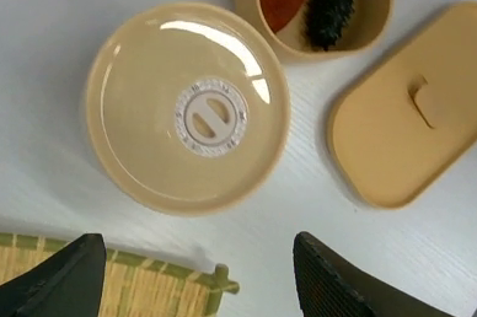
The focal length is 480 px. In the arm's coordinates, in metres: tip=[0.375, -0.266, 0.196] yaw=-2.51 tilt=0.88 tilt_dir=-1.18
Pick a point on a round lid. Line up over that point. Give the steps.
Round lid: at (187, 96)
Going straight down, the gripper lands at: (125, 207)
Offset right in the image ≈ 0.025 m
Offset up in the image ≈ 0.065 m
Image right, in the arm's axes = (cos(yaw), sin(yaw)) = (cos(-2.51), sin(-2.51)) = (-0.807, -0.590)
Image up, in the arm's axes = (-sin(yaw), cos(yaw)) = (0.590, -0.807)
Move = offset right × image right + offset up × image up = 0.025 × (-0.807, -0.590) + 0.065 × (0.590, -0.807) = (0.018, -0.067) m
New position = tip + move = (0.375, -0.266) + (0.018, -0.067) = (0.393, -0.333) m
Length of the move = √(0.018² + (-0.067)²) = 0.069 m
Lined up already (within 0.02 m)? 0.069 ≥ 0.02, so no
